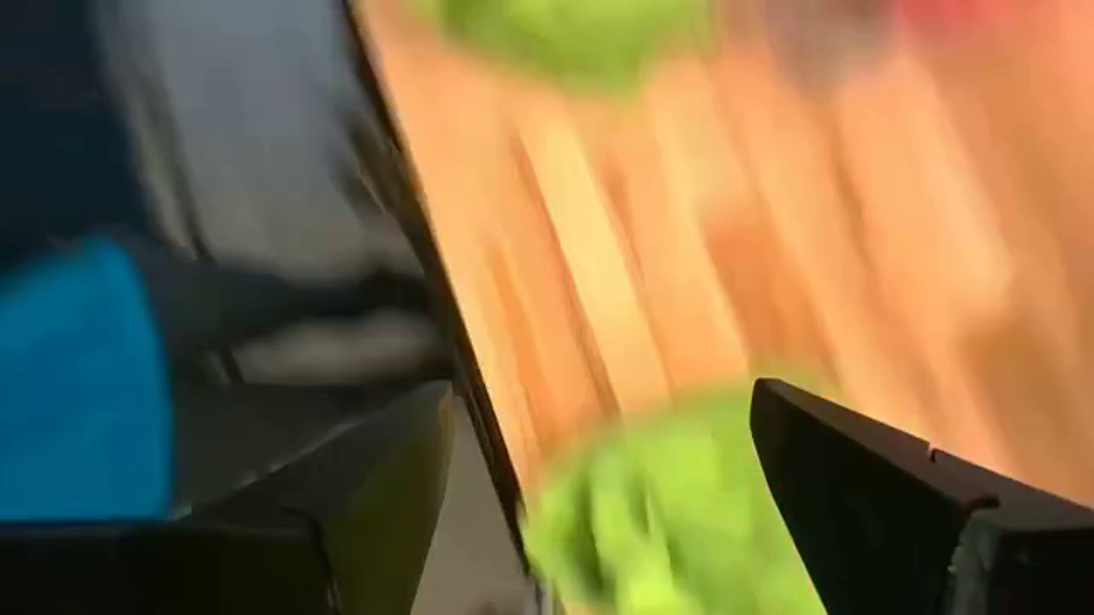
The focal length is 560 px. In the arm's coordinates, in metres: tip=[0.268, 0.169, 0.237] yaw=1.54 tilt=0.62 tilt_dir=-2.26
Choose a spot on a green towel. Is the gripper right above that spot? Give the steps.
Green towel: at (658, 503)
Where the gripper would land: (781, 341)
Error right in the picture ~ -0.062 m
Error up in the picture ~ -0.094 m
Picture right, in the arm's axes = (cos(yaw), sin(yaw)) = (cos(1.54), sin(1.54)) = (0.031, 1.000)
Picture up, in the arm's axes = (-sin(yaw), cos(yaw)) = (-1.000, 0.031)
Move = error right * picture right + error up * picture up = -0.062 * (0.031, 1.000) + (-0.094) * (-1.000, 0.031) = (0.092, -0.065) m
New position = tip + move = (0.268, 0.169) + (0.092, -0.065) = (0.360, 0.104) m
Length of the move = sqrt(0.092**2 + (-0.065)**2) = 0.113 m
Lined up (within 0.02 m)? 0.113 >= 0.02, so no
